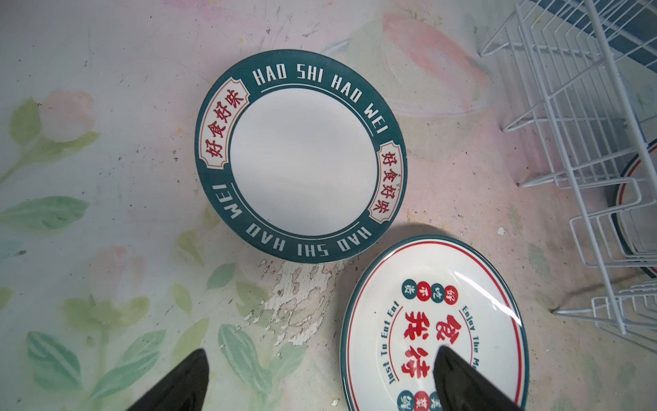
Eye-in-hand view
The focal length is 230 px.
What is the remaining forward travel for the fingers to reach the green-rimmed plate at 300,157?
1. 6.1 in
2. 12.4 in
1
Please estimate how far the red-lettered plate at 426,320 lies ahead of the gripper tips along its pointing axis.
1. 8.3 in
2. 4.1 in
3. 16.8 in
2
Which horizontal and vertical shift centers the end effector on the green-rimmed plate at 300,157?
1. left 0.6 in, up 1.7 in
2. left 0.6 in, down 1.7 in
1
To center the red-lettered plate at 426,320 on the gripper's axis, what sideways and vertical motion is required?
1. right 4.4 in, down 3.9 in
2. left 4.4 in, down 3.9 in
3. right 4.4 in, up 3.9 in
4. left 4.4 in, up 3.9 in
1
